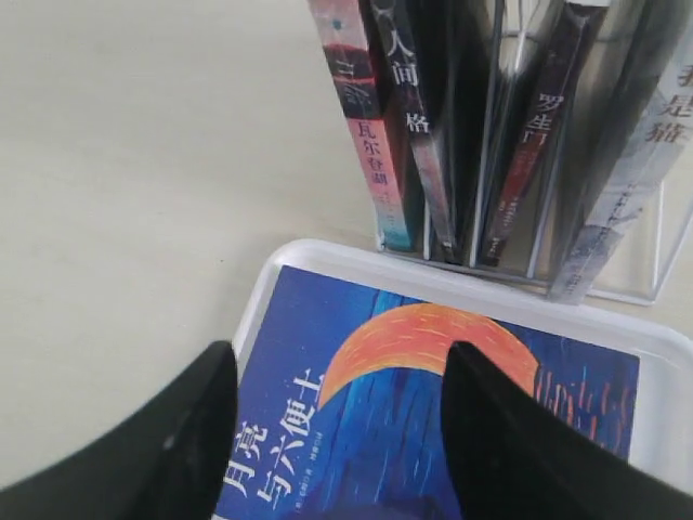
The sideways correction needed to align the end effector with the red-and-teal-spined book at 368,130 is 12 mm to the right.
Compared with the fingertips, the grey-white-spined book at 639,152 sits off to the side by 100 mm to the right.
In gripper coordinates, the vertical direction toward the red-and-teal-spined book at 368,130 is up.
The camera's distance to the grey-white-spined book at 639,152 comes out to 181 mm.
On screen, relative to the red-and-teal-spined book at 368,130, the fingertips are lower.
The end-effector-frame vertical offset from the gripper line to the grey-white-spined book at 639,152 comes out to 36 mm up.
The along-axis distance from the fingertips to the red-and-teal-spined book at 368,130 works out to 128 mm.
